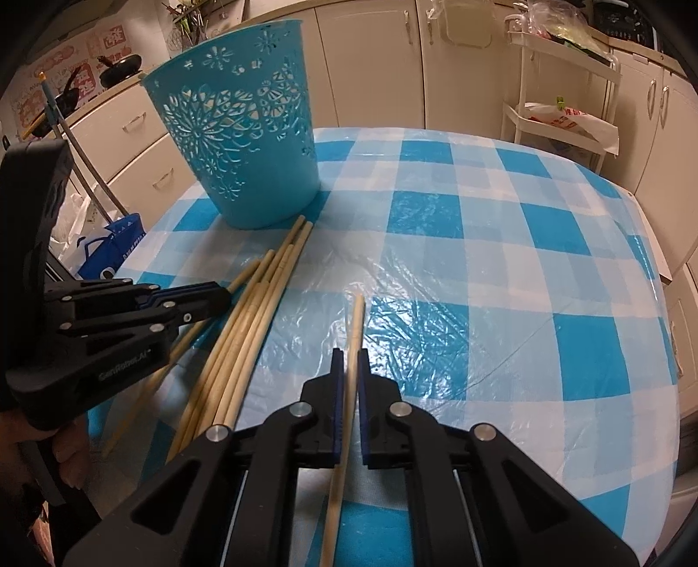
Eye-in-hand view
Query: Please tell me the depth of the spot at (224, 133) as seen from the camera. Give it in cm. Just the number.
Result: 13.8
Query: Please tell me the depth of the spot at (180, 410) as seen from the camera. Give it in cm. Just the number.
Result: 12.7
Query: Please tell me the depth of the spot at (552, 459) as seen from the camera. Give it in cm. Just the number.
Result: 8.2
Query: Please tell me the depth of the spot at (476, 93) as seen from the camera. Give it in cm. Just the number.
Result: 68.8
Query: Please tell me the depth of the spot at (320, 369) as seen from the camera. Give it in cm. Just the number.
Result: 13.5
